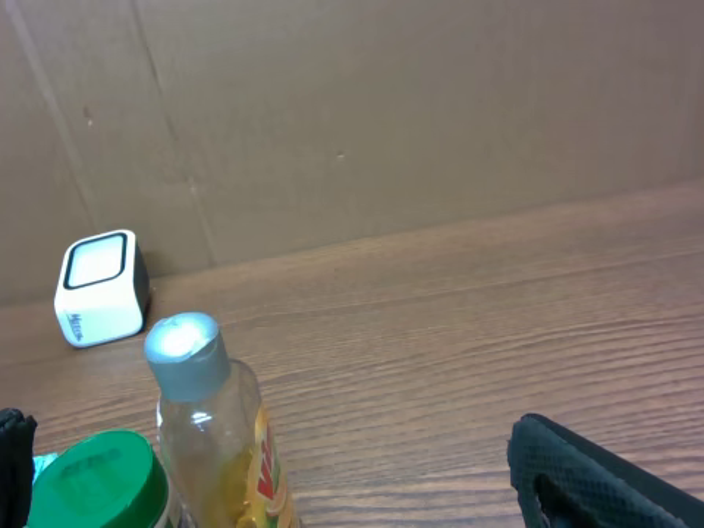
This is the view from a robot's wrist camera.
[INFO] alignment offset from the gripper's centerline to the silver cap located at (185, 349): Left: 38mm, down: 36mm.
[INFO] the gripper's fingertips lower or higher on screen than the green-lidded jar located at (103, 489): Higher.
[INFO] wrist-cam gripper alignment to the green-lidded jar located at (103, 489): Left: 89mm, down: 127mm.
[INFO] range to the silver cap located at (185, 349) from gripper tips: 96mm.
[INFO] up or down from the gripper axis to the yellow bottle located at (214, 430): Down.
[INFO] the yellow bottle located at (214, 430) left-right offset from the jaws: Left: 28mm.
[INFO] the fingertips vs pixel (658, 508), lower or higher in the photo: Higher.
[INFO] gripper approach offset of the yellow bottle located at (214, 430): 75mm.
